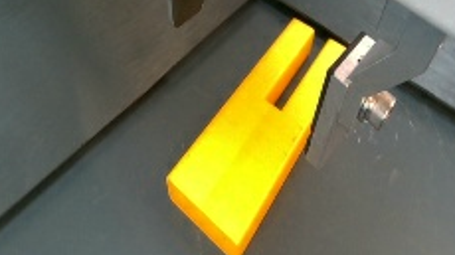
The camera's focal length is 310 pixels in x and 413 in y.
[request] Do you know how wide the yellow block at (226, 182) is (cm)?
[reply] about 5.4 cm
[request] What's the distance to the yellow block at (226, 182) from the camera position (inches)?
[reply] about 7.0 in
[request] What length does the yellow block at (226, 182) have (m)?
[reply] about 0.149 m
